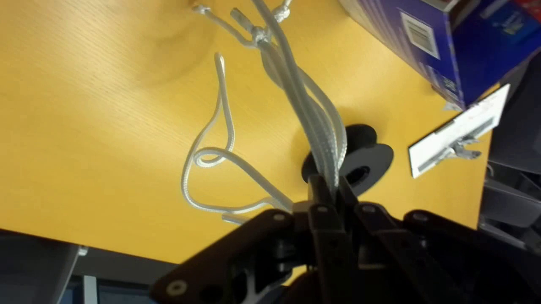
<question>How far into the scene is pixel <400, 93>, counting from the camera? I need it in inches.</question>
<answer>25.5</answer>
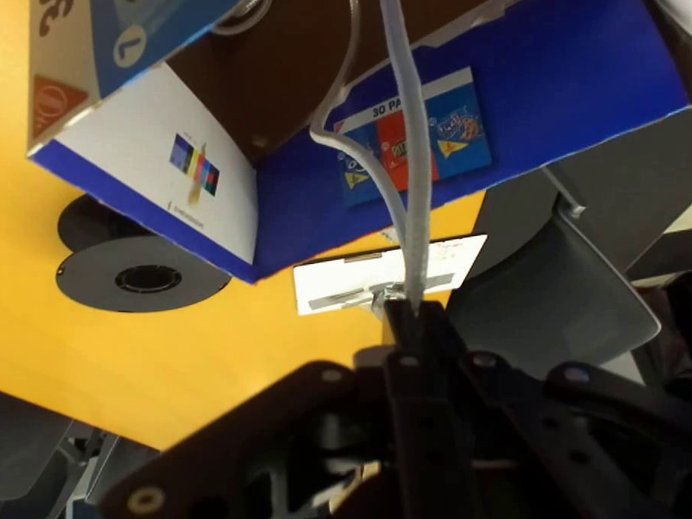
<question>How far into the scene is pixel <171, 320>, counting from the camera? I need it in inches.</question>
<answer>35.9</answer>
